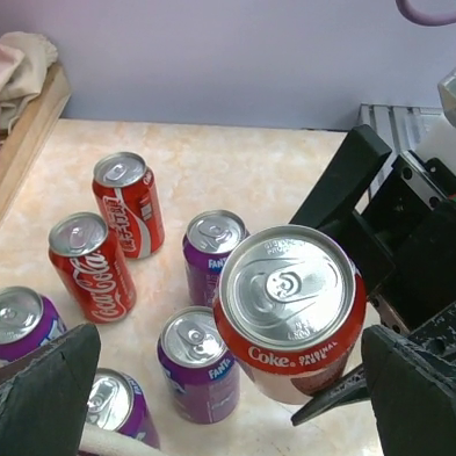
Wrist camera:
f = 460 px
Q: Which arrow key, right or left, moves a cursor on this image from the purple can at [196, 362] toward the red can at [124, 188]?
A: left
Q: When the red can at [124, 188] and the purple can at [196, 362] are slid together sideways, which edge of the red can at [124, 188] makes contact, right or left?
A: right
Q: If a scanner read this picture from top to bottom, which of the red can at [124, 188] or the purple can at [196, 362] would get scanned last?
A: the purple can
